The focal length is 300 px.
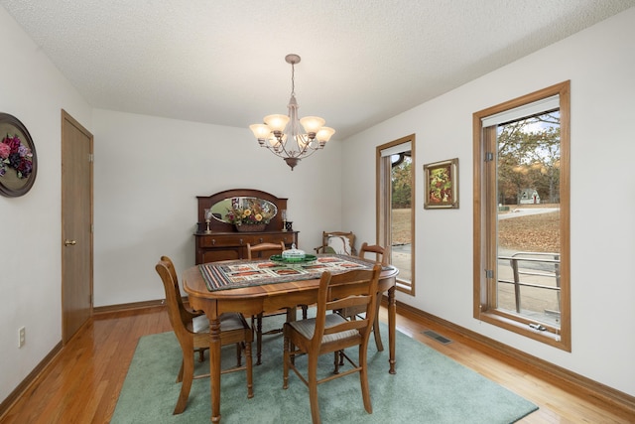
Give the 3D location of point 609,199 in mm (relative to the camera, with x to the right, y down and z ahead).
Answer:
(1991, -88, 2049)

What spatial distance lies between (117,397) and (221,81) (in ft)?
8.96

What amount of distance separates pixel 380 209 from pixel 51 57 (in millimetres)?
3877

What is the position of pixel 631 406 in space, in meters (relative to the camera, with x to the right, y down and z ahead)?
(1.99, 1.24, 1.91)

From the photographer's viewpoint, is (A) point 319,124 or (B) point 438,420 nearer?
(B) point 438,420

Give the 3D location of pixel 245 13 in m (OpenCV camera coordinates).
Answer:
(-0.47, -1.29, 1.95)

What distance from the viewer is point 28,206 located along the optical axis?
2.20m

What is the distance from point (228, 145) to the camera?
4.46 m

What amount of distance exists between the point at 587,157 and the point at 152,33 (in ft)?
10.7

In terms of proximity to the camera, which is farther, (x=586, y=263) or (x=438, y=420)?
(x=586, y=263)

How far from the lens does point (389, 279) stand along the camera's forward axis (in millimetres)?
2242

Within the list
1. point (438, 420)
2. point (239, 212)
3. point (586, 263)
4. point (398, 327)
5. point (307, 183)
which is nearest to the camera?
point (438, 420)

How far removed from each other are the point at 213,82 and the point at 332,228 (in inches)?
118

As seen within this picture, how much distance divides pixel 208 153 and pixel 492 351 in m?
4.11

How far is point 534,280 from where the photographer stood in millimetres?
2664

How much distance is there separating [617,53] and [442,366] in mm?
2550

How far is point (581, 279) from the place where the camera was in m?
2.19

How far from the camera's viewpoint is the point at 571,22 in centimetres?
208

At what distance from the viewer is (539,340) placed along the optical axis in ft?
7.91

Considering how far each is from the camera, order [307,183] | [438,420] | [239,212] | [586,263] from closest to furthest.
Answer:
[438,420], [586,263], [239,212], [307,183]

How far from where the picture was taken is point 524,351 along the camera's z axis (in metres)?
2.52

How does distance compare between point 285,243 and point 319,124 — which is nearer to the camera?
point 319,124

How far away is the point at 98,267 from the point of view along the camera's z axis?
148 inches
